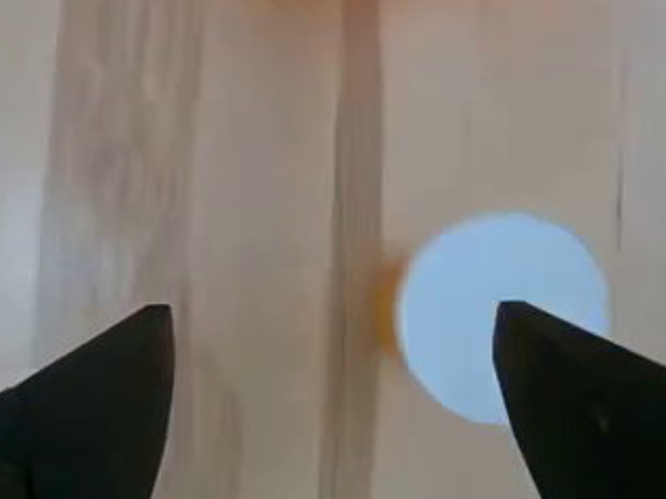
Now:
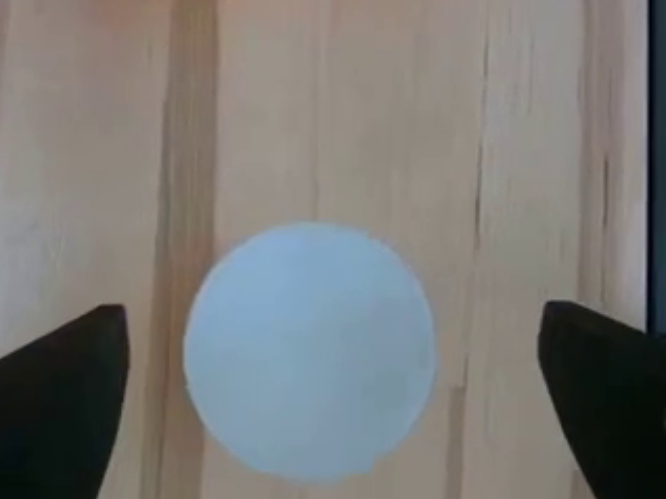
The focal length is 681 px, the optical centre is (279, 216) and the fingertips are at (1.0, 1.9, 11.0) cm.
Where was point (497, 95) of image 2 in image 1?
[636, 107]
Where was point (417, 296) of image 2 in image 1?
[594, 280]
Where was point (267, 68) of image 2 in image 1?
[423, 89]
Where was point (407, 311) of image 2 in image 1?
[585, 293]
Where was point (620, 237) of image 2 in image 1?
out of view
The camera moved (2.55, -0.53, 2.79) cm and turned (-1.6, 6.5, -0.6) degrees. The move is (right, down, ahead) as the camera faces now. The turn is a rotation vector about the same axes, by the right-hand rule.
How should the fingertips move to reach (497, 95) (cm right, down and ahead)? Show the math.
Same point in image 1: (636, 107)
Lens distortion: small
Without the rotation = (636, 107) rotated by (1.6, -6.5, 0.6) degrees = (545, 97)
Disparity in x = 545 - 497 = 48 px
Pixels from centre = 545 - 279 = 266 px
Depth = (focal length * move right - pixels from centre * move ahead) / disparity = (681 * 2.55 - 266 * 2.79) / 48 = (1736.55 - 742.14) / 48 = 994.41 / 48 = 20.7 cm
Right of the camera = (x - centre x) * depth / focal length = (497 - 279) * 20.7 / 681 = 6.6 cm
Down from the camera = (y - centre y) * depth / focal length = (95 - 216) * 20.7 / 681 = -3.7 cm
From the fingertips = (right, down, depth) - fingertips = (6.6, -3.7, 20.7) - (1.0, 1.9, 11.0) = (5.6, -5.6, 9.7) cm
Between the fingers? no
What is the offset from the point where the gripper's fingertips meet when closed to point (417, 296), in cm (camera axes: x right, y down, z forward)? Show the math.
Same point in image 1: (594, 280)
Lens distortion: small
Without the rotation = (594, 280) rotated by (1.6, -6.5, 0.6) degrees = (503, 261)
Disparity in x = 503 - 417 = 86 px
Pixels from centre = 503 - 279 = 224 px
Depth = (focal length * move right - pixels from centre * move ahead) / disparity = (681 * 2.55 - 224 * 2.79) / 86 = (1736.55 - 624.96) / 86 = 1111.59 / 86 = 12.9 cm
Right of the camera = (x - centre x) * depth / focal length = (417 - 279) * 12.9 / 681 = 2.6 cm
Down from the camera = (y - centre y) * depth / focal length = (296 - 216) * 12.9 / 681 = 1.5 cm
From the fingertips = (right, down, depth) - fingertips = (2.6, 1.5, 12.9) - (1.0, 1.9, 11.0) = (1.6, -0.4, 1.9) cm
Between the fingers? no
